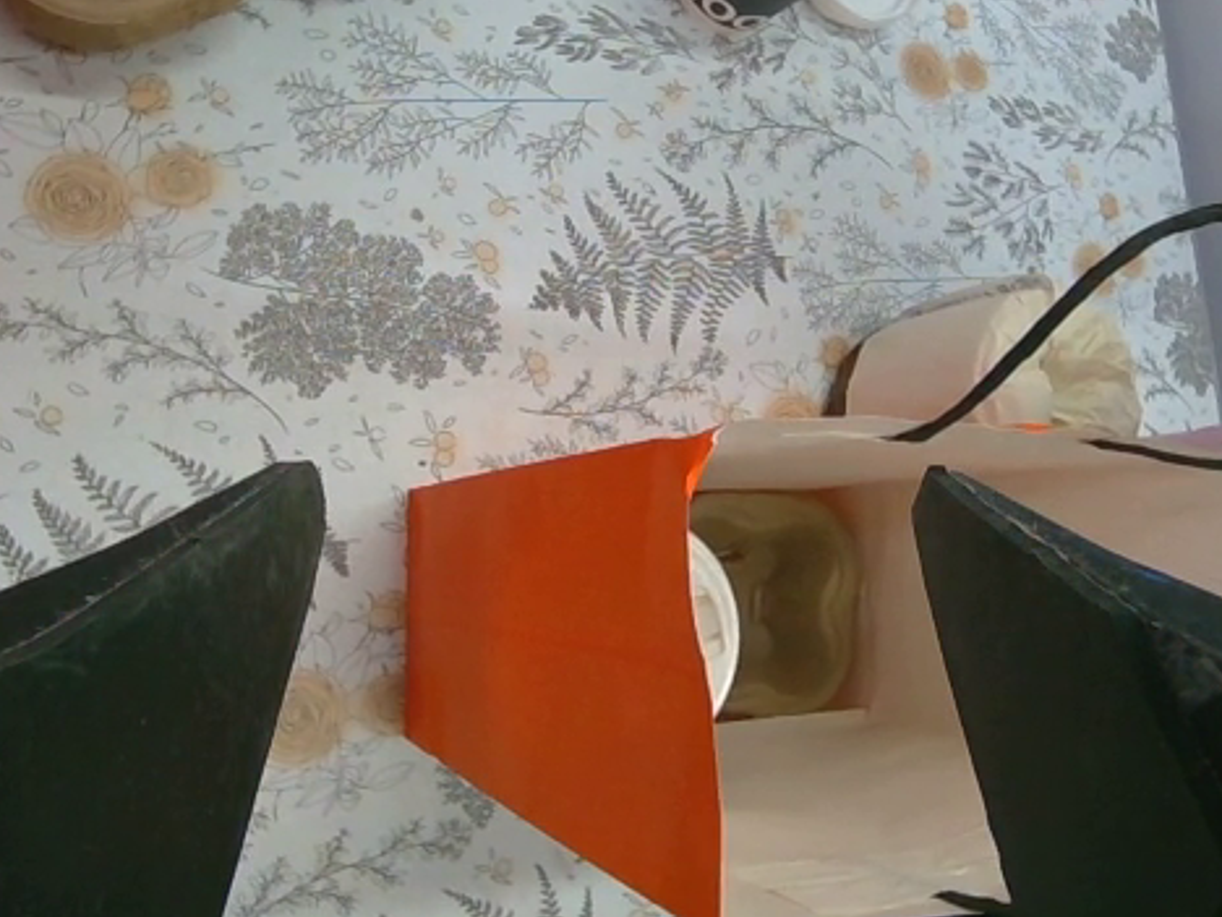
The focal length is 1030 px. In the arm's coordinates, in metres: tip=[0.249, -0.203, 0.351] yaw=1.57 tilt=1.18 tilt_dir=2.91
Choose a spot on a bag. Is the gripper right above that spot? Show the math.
Bag: at (554, 662)
Spot straight below the gripper: (258, 574)
Gap right in the picture: about 0.059 m
Gap up in the picture: about -0.030 m
Picture right, in the arm's axes = (cos(yaw), sin(yaw)) = (cos(1.57), sin(1.57)) = (0.001, 1.000)
Picture up, in the arm's axes = (-sin(yaw), cos(yaw)) = (-1.000, 0.001)
Move = gap right * picture right + gap up * picture up = 0.059 * (0.001, 1.000) + (-0.030) * (-1.000, 0.001) = (0.030, 0.059) m
Target = tip + move = (0.249, -0.203) + (0.030, 0.059) = (0.279, -0.144) m
Distance to move = sqrt(0.030^2 + 0.059^2) = 0.066 m
Lined up (within 0.02 m)? 0.066 >= 0.02, so no
